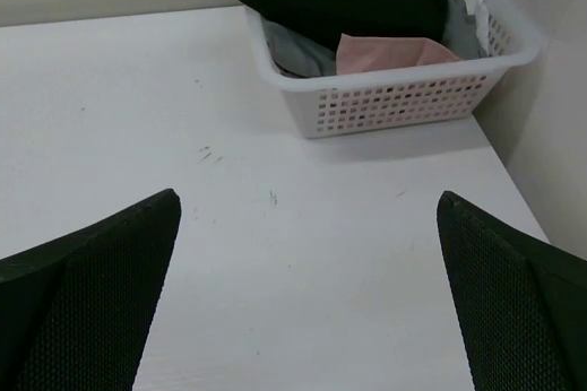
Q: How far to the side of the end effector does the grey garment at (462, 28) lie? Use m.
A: That's 0.141 m right.
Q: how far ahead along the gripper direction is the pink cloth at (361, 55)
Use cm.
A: 22.8 cm or so.
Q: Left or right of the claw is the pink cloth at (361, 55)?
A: Going by the photo, right.
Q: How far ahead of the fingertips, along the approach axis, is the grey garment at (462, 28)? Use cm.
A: About 29.2 cm.
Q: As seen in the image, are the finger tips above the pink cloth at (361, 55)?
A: No.
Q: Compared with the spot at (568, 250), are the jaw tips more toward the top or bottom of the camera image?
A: The jaw tips are closer to the top edge than the spot at (568, 250).
